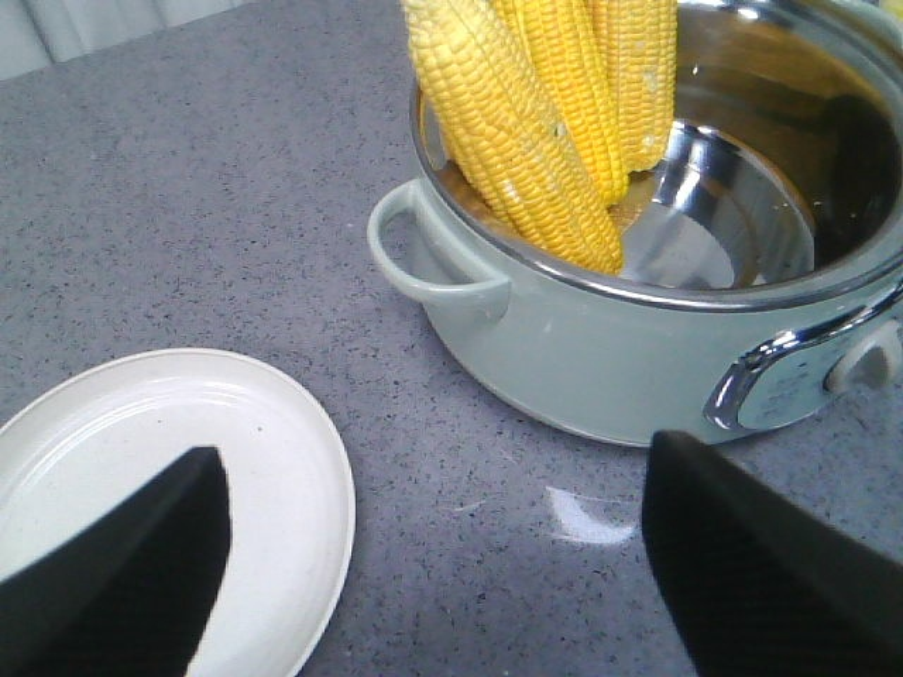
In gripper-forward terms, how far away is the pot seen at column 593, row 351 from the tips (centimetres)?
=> around 15.9 cm
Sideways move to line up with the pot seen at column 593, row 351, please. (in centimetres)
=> 6.8 cm to the right
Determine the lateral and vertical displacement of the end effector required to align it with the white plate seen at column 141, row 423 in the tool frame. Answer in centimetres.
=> 15.2 cm to the left, then 12.2 cm down
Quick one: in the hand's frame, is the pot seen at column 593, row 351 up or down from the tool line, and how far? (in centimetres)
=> 5.0 cm down
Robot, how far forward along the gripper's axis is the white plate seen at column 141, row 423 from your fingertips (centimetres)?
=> around 22.6 cm
